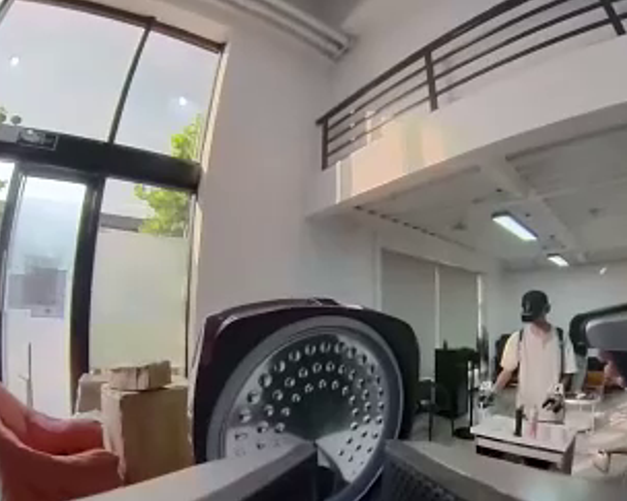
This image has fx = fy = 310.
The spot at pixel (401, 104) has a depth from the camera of 9.5 ft.
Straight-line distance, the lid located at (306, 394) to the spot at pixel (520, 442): 6.2 ft.
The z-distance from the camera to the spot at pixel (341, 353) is 1.0 ft.
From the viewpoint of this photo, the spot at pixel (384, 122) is 9.9 ft away.
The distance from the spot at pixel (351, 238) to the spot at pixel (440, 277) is 7.2 ft.
